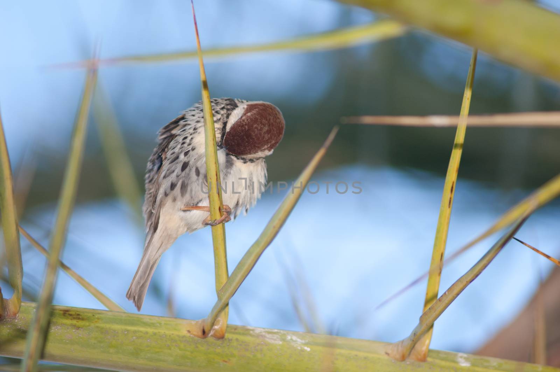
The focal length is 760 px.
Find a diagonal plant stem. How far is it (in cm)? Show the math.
Pixel: (289, 44)
Edge pixels: (59, 67), (406, 27)
Apparent size = sqrt((406 - 59)^2 + (67 - 27)^2) = 349 px
Actual size: about 20.6 cm
Depth = focal length * actual size / apparent size = 760 * 20.6 / 349 = 44.9 cm
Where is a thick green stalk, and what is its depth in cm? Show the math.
Pixel: (446, 208)
Edge pixels: (421, 360), (475, 49)
Apparent size = sqrt((475 - 421)^2 + (360 - 49)^2) = 316 px
Actual size: about 17.1 cm
Depth = focal length * actual size / apparent size = 760 * 17.1 / 316 = 41.1 cm
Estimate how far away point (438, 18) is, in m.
0.338
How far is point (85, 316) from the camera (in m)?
0.438
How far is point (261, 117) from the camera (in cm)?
62.8
